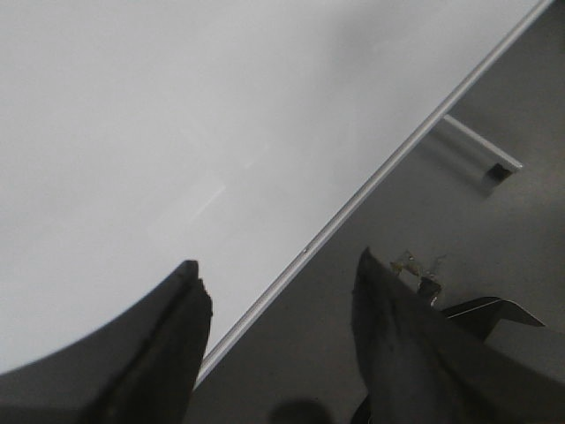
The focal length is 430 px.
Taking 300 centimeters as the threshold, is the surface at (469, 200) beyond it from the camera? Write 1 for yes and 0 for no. 0
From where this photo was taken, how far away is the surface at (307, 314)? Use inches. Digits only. 44.7
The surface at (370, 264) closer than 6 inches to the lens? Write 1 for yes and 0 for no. 1
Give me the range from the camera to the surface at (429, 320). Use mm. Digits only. 87
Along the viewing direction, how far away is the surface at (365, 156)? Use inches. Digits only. 18.4
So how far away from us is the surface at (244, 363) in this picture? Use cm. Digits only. 109.8
